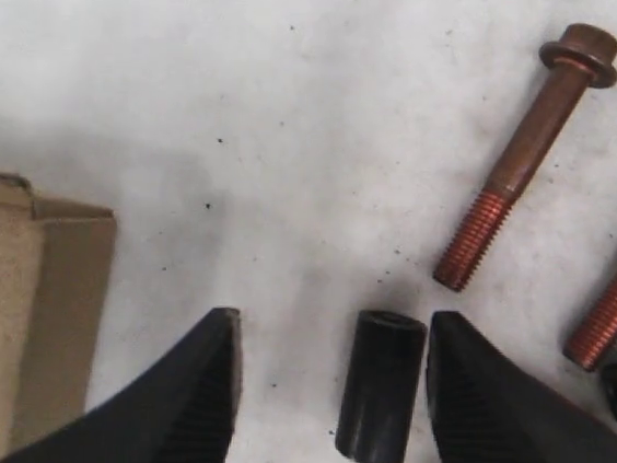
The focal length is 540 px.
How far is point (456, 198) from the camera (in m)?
0.15
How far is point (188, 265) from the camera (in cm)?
15.0
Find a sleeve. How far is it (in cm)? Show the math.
Position in the image: (381, 388)
Opposite edges: (346, 382), (415, 395)
Span in pixels = sqrt((415 - 346)^2 + (395 - 382)^2) = 70 px
Actual span: about 1.7 cm
Distance from the camera = focal length * actual span / span in pixels = 540 * 1.7 / 70 = 13.1 cm
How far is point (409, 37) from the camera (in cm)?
15.1
